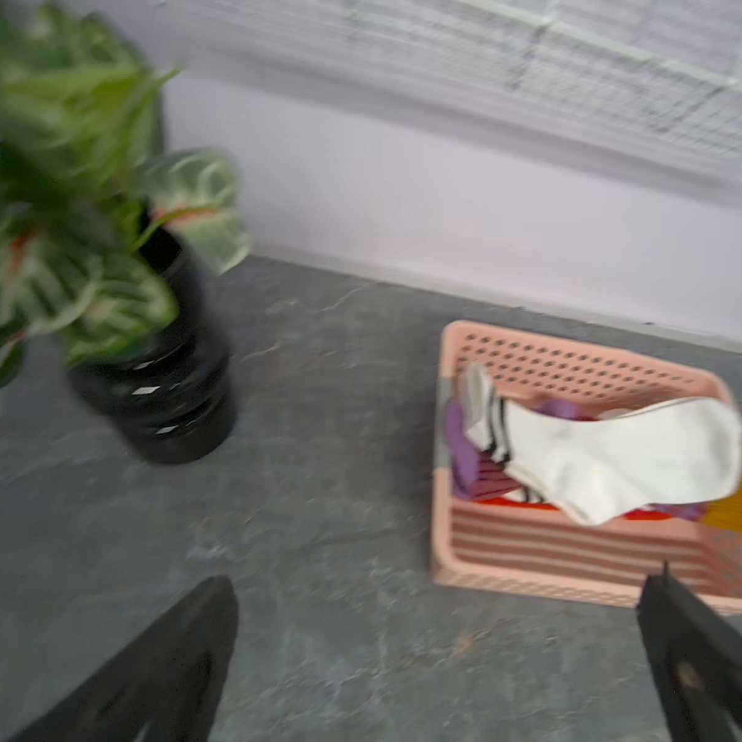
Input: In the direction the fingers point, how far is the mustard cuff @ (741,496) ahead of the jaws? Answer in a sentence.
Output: Moving straight along its axis, the tool tip reaches the level of the mustard cuff @ (741,496) after 213 mm.
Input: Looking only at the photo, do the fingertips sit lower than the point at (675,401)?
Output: Yes.
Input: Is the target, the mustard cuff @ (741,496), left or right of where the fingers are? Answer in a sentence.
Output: To grasp the mustard cuff @ (741,496), the jaws have to slide right.
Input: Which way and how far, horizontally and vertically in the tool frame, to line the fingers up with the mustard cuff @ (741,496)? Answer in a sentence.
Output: The in-plane displacement from the gripper axis to the mustard cuff @ (741,496) amounts to 273 mm right and 170 mm down.
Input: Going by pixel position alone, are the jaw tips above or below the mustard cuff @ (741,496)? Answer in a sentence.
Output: The jaw tips appear below the mustard cuff @ (741,496) in the photo.
